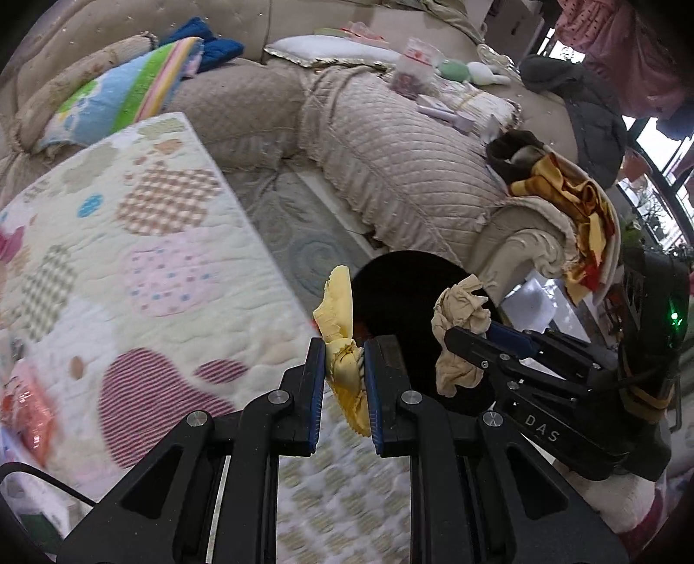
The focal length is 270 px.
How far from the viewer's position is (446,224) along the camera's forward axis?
631mm

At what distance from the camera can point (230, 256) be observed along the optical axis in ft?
0.73

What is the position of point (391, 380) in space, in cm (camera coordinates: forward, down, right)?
(8.8, 3.4, 1.7)

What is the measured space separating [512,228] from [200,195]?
62.1 centimetres

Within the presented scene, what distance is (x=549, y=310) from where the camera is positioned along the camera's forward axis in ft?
2.48

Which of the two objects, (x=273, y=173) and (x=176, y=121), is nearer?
(x=176, y=121)

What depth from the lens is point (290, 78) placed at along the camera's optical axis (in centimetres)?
85.9

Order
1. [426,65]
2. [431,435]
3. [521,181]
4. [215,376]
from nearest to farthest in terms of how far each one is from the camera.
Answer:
1. [431,435]
2. [215,376]
3. [521,181]
4. [426,65]

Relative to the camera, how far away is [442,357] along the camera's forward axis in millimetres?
178

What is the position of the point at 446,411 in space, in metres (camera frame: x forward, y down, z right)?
(0.070, 0.039, 0.031)

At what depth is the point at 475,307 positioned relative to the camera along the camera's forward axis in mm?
163

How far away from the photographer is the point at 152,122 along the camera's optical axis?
1.030ft

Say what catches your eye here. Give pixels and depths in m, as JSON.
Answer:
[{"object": "yellow crumpled wrapper", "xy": [343, 347], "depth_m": 0.114}]

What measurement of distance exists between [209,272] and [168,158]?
20.6 cm

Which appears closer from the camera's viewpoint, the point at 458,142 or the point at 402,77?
the point at 458,142

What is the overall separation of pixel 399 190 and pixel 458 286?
61.7 cm

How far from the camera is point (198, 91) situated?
25.22 inches
